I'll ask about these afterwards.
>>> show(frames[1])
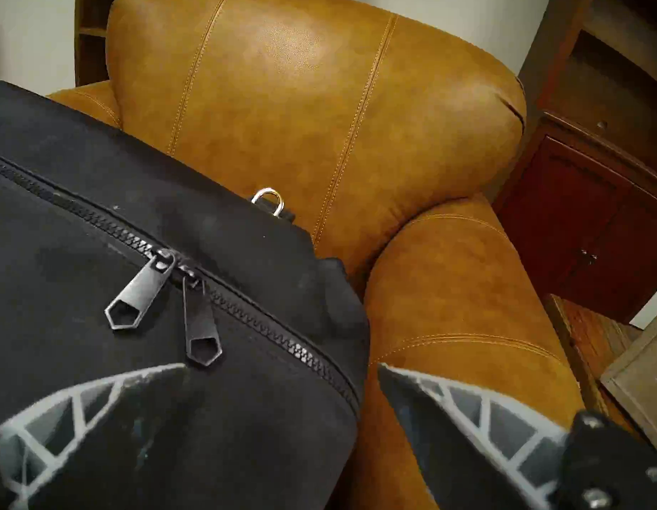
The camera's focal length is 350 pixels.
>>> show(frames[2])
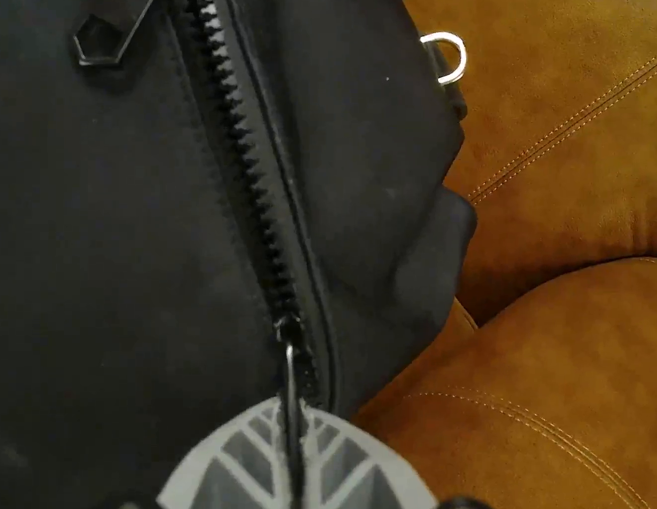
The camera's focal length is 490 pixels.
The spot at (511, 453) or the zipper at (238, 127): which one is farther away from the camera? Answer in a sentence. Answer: The more distant is the spot at (511, 453).
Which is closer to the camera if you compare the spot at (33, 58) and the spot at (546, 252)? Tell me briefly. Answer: The spot at (33, 58), by the look of it.
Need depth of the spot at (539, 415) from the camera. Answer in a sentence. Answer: I'd estimate 282mm.
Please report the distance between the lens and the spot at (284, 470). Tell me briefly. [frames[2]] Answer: 90mm or so.
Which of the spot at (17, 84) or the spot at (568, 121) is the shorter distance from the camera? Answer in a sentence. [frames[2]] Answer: The closer one is the spot at (17, 84).
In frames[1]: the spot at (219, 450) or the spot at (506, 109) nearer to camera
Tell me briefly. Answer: Closer: the spot at (219, 450)
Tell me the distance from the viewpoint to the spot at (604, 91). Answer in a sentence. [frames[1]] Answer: It's 1350mm away.
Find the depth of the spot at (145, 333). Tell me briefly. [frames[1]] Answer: Maybe 124mm.
